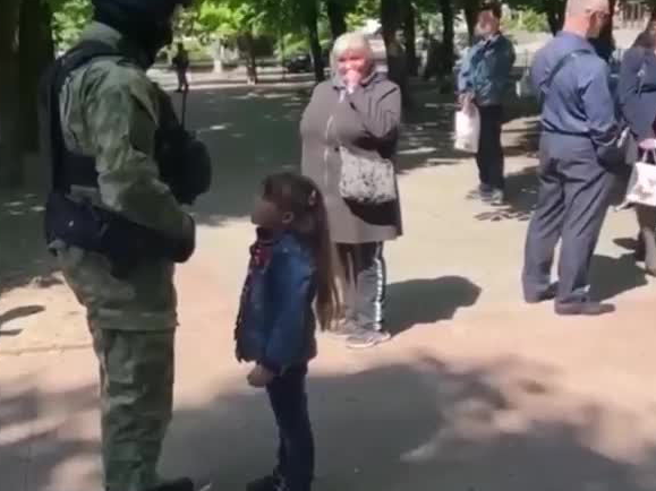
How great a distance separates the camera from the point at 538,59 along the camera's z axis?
7831 mm

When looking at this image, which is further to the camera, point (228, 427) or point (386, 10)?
point (386, 10)

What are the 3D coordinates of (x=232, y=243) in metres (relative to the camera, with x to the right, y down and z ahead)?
(-0.77, -0.01, 10.97)

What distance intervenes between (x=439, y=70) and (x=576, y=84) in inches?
1345

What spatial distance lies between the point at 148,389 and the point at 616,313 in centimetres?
397

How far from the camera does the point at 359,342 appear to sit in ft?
23.8

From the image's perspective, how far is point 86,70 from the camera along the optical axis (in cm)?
426

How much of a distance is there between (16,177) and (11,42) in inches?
63.0

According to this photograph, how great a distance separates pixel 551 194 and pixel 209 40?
62.9m

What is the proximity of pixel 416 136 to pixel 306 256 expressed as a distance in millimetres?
16711

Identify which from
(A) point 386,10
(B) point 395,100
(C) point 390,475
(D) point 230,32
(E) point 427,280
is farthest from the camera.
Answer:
(D) point 230,32

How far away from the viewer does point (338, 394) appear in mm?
6387

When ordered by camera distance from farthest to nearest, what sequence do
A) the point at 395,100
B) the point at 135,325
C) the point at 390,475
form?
the point at 395,100 > the point at 390,475 > the point at 135,325

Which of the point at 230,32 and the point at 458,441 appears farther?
the point at 230,32

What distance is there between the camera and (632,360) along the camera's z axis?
6812 mm

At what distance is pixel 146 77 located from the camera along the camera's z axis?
14.1 ft

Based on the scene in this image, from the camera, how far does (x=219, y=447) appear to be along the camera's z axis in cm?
568

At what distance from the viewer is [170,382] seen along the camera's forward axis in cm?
458

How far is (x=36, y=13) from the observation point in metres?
20.9

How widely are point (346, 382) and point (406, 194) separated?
23.9ft

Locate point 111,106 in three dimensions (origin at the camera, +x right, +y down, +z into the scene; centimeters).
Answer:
(-66, -42, 414)

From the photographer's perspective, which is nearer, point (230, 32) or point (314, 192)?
point (314, 192)

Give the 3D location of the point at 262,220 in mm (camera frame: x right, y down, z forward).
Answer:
(-230, -89, 4749)
